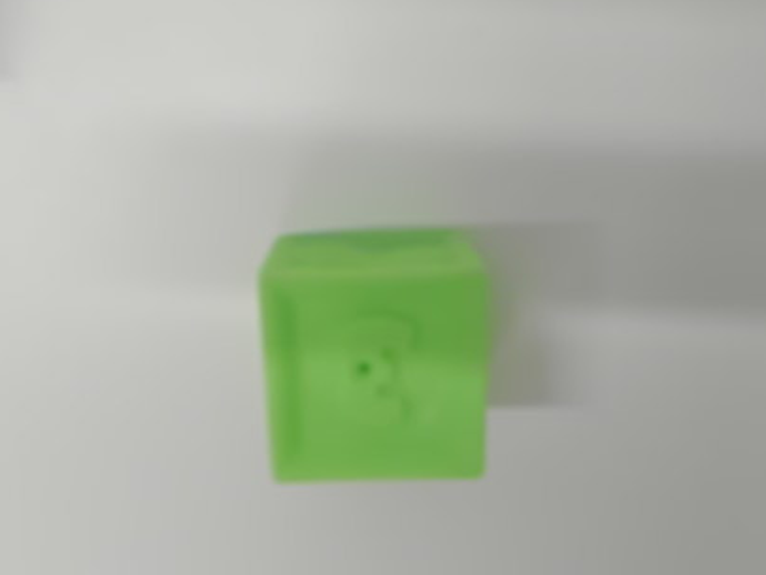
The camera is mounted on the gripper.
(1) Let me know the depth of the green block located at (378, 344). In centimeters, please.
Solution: 22.8 cm.
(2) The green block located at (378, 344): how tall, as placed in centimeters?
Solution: 5.2 cm.
